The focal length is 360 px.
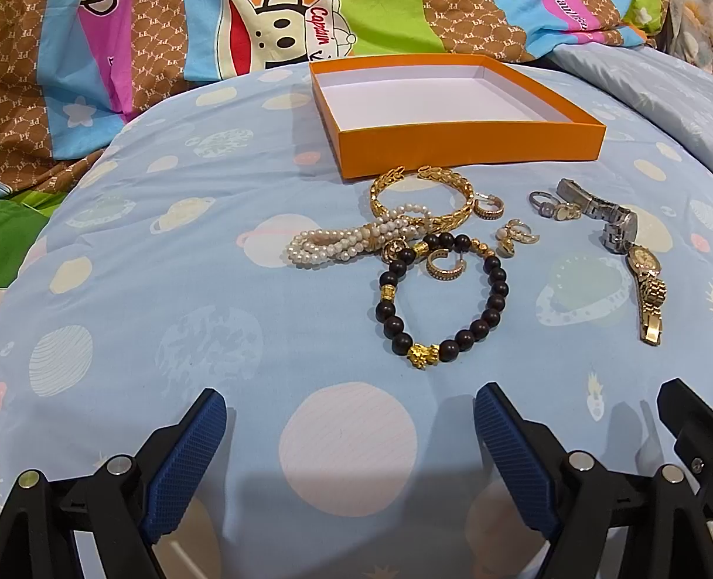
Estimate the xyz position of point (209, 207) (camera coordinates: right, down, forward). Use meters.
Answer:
(-0.092, -0.052, 0.209)

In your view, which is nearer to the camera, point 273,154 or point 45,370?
point 45,370

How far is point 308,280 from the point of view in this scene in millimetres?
164

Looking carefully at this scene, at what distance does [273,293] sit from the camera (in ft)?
0.525

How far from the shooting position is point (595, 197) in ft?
0.603

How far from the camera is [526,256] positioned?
165mm

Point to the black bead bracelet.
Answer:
[441,299]

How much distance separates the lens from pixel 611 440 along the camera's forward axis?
0.336 ft

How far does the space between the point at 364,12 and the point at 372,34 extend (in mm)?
42

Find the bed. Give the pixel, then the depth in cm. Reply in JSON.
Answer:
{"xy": [125, 273], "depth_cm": 17.7}

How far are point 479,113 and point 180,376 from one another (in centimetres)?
30.5

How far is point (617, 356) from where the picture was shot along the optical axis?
124mm

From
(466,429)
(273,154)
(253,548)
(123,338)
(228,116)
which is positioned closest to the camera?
(253,548)

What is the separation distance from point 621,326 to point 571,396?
0.049 m

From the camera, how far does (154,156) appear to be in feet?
0.884

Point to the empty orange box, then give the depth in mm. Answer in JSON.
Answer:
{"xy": [470, 144], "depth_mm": 208}

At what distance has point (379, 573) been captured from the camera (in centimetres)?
8.5

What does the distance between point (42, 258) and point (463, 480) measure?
29.9 cm

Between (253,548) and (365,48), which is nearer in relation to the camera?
(253,548)

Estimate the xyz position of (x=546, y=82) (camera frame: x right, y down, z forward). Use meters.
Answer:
(0.252, -0.272, 0.369)
